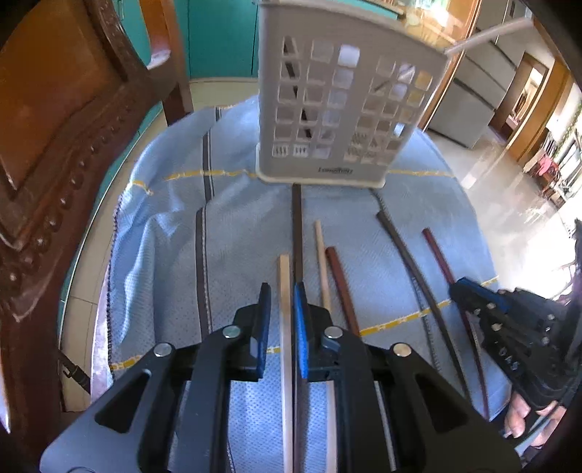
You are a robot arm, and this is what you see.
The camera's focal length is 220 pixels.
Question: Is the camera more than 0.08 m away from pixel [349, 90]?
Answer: yep

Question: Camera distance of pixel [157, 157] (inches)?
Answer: It's 7.1 in away.

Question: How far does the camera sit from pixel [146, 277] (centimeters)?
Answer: Depth: 12.9 cm.

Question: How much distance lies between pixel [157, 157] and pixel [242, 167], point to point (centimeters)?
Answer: That's roughly 8.5 cm.

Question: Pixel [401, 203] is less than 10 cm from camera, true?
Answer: nope

